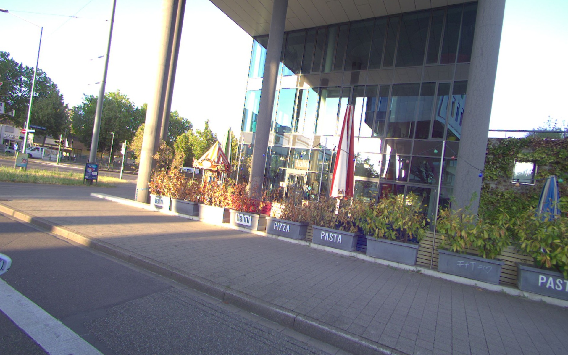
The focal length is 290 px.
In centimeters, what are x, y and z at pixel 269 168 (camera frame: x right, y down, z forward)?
(-97, -102, 1819)

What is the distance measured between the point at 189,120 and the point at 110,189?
6494 centimetres

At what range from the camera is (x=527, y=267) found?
4.93 m

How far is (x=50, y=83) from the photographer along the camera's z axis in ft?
183

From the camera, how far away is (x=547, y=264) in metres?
4.72

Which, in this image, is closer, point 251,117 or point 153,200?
point 153,200

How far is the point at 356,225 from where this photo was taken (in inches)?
271

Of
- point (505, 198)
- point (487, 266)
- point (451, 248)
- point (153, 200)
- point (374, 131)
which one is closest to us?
point (487, 266)

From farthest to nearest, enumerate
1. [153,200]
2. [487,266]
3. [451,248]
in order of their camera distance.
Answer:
[153,200]
[451,248]
[487,266]

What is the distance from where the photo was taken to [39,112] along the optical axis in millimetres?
47544

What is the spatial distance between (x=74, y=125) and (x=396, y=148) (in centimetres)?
6954

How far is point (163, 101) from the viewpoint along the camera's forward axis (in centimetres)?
1169

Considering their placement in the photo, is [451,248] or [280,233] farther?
[280,233]

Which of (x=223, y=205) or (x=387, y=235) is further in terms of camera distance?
(x=223, y=205)

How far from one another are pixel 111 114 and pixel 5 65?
17332mm

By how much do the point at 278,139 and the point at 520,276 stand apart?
46.7 ft

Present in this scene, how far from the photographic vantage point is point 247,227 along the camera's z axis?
25.8 feet

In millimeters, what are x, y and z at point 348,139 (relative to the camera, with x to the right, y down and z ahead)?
(2272, -1600, 10583)

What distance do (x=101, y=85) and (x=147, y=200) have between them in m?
9.57

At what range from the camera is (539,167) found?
15676mm

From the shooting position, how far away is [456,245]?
554 cm

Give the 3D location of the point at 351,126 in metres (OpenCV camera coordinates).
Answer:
(2.42, -2.06, 10.66)

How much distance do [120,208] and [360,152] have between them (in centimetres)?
1120
